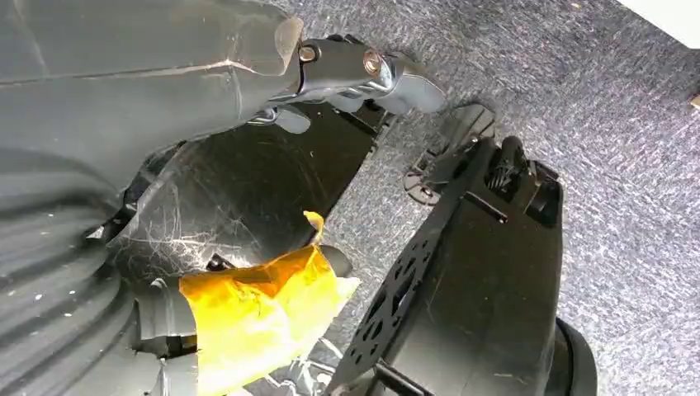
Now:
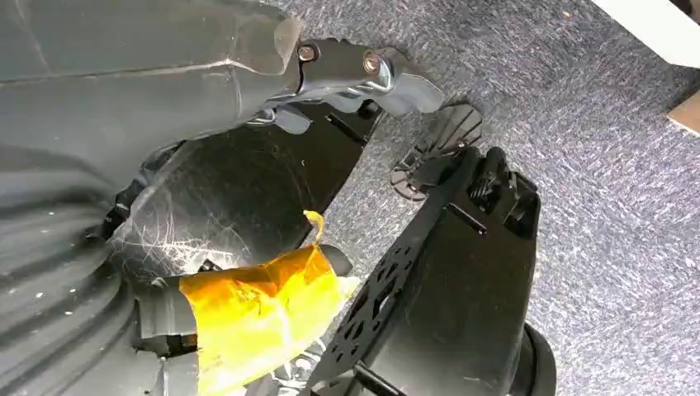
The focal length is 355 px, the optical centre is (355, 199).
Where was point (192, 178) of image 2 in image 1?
[199, 172]
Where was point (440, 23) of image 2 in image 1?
[446, 24]
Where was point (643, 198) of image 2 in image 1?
[672, 191]
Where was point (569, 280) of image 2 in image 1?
[597, 281]
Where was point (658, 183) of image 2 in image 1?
[687, 174]
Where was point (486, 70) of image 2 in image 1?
[496, 68]
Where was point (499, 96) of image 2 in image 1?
[511, 94]
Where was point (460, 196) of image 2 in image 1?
[477, 183]
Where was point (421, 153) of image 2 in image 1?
[434, 156]
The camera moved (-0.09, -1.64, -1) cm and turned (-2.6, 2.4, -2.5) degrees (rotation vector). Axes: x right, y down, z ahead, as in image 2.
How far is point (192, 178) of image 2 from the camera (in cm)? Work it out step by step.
In image 1: (199, 172)
Lens distortion: small
With the camera's turn undone = (199, 172) rotated by (2.6, -2.4, 2.5) degrees = (182, 148)
Parallax in y = 148 - 178 = -30 px
Pixels from centre = 148 - 199 = -51 px
Depth = (focal length * move down - pixels from centre * move ahead) / parallax = (355 * (-1.64) - (-51) * (-1)) / (-30) = (-582.2 - 51) / (-30) = -633.2 / (-30) = 21.1 cm
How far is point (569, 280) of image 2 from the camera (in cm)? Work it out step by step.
In image 1: (597, 281)
Lens distortion: small
With the camera's turn undone = (597, 281) rotated by (2.6, -2.4, 2.5) degrees = (570, 272)
Parallax in y = 272 - 280 = -8 px, too small to triangulate
Depth ≈ 71.6 cm
